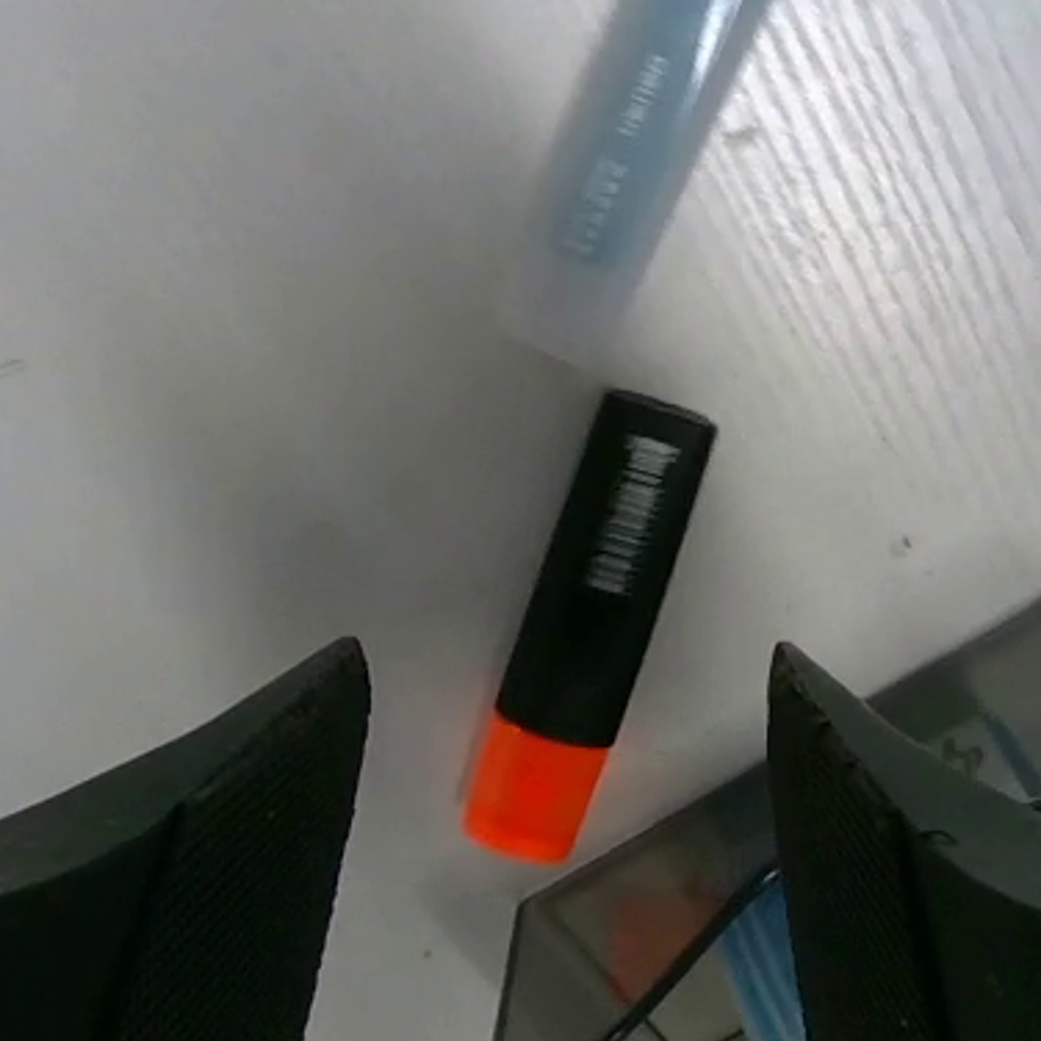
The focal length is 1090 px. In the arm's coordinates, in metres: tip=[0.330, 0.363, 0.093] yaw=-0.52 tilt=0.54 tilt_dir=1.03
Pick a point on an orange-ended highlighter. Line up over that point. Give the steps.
Orange-ended highlighter: pixel (588, 624)
Spot straight below the gripper: (574, 507)
Error right in the image ≈ 0.004 m
Error up in the image ≈ -0.024 m
Image right, in the arm's axes = (cos(yaw), sin(yaw)) = (cos(-0.52), sin(-0.52)) = (0.868, -0.497)
Image up, in the arm's axes = (-sin(yaw), cos(yaw)) = (0.497, 0.868)
Move = error right * image right + error up * image up = 0.004 * (0.868, -0.497) + (-0.024) * (0.497, 0.868) = (-0.008, -0.023) m
Target = tip + move = (0.330, 0.363) + (-0.008, -0.023) = (0.322, 0.340) m
Length of the move = sqrt((-0.008)^2 + (-0.023)^2) = 0.024 m
Already lined up (within 0.02 m)? 0.024 >= 0.02, so no
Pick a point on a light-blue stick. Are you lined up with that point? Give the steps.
Light-blue stick: pixel (668, 84)
Spot straight below the gripper: (574, 507)
Error right in the image ≈ 0.017 m
Error up in the image ≈ 0.078 m
Image right, in the arm's axes = (cos(yaw), sin(yaw)) = (cos(-0.52), sin(-0.52)) = (0.868, -0.497)
Image up, in the arm's axes = (-sin(yaw), cos(yaw)) = (0.497, 0.868)
Move = error right * image right + error up * image up = 0.017 * (0.868, -0.497) + 0.078 * (0.497, 0.868) = (0.054, 0.059) m
Target = tip + move = (0.330, 0.363) + (0.054, 0.059) = (0.384, 0.422) m
Length of the move = sqrt(0.054^2 + 0.059^2) = 0.080 m
Lined up (within 0.02 m)? 0.080 >= 0.02, so no
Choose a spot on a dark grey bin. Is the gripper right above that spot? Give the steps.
Dark grey bin: pixel (638, 1011)
Spot straight below the gripper: (574, 507)
Error right in the image ≈ 0.012 m
Error up in the image ≈ -0.084 m
Image right, in the arm's axes = (cos(yaw), sin(yaw)) = (cos(-0.52), sin(-0.52)) = (0.868, -0.497)
Image up, in the arm's axes = (-sin(yaw), cos(yaw)) = (0.497, 0.868)
Move = error right * image right + error up * image up = 0.012 * (0.868, -0.497) + (-0.084) * (0.497, 0.868) = (-0.031, -0.079) m
Target = tip + move = (0.330, 0.363) + (-0.031, -0.079) = (0.299, 0.284) m
Length of the move = sqrt((-0.031)^2 + (-0.079)^2) = 0.085 m
Lined up (within 0.02 m)? 0.085 >= 0.02, so no
